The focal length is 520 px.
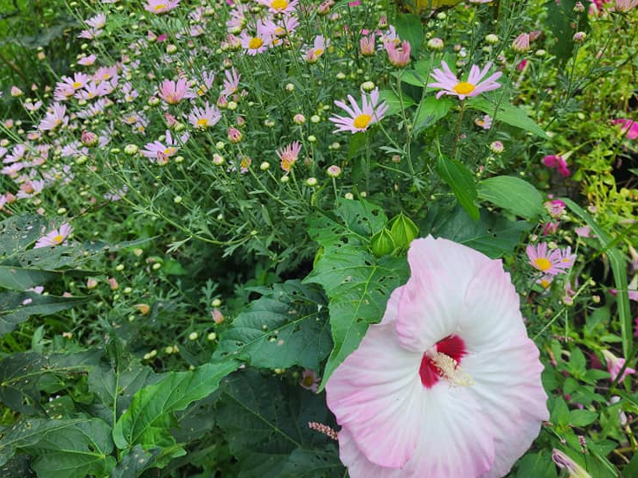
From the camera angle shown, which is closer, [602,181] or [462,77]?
[462,77]

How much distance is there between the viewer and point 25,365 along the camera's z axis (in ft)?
2.49

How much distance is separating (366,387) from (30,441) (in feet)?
1.32

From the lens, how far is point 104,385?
79 cm

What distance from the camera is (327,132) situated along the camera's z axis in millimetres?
1163

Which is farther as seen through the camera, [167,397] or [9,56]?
[9,56]

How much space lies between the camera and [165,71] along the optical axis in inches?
59.7

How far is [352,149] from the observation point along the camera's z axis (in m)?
0.82

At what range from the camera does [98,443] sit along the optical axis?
726 millimetres

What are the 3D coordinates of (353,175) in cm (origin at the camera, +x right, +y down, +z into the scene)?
(7, -13, 101)

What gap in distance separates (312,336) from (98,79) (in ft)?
3.65

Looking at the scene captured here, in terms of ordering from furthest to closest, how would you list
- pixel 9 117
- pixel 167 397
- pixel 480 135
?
pixel 9 117, pixel 480 135, pixel 167 397

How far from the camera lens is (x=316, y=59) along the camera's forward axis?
1014mm

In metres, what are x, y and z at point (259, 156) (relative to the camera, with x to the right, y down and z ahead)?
(-0.14, -0.20, 1.21)

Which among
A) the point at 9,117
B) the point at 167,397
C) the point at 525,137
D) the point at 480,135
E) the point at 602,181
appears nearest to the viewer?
the point at 167,397

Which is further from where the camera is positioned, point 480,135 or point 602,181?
point 602,181

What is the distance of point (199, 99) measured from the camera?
1175 millimetres

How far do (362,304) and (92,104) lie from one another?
1.26 m

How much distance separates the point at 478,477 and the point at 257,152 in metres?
0.85

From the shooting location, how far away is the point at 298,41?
1.16 metres

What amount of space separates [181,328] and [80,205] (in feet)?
1.61

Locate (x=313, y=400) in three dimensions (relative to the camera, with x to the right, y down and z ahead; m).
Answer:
(-0.01, 0.29, 0.94)

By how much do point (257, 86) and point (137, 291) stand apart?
0.55 metres
